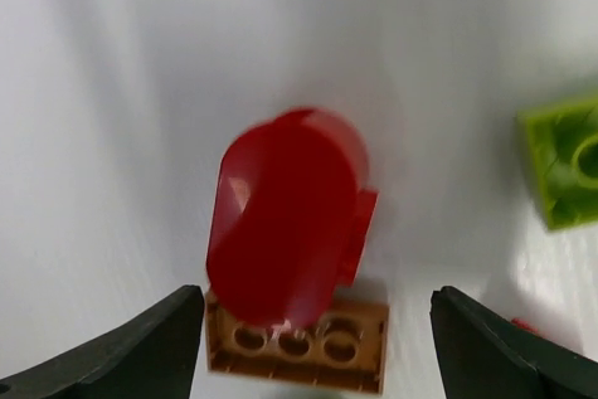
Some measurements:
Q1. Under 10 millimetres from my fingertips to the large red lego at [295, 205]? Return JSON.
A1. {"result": false}

